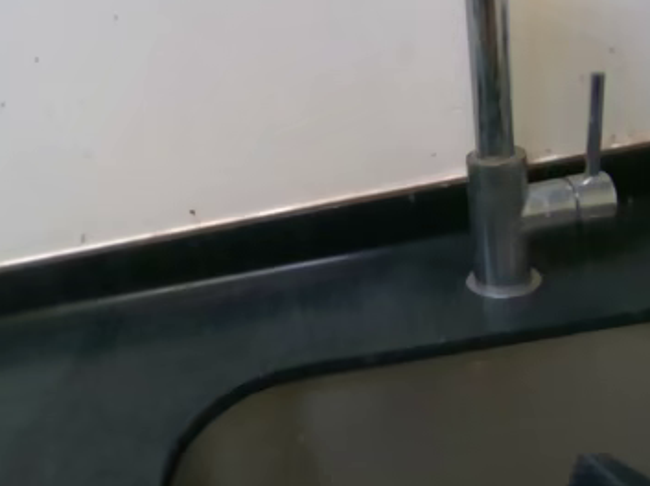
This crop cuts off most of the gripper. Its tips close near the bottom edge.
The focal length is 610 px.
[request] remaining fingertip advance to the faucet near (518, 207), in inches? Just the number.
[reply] 11.0
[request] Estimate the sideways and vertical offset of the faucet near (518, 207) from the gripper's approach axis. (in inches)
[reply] right by 5.8; down by 2.8
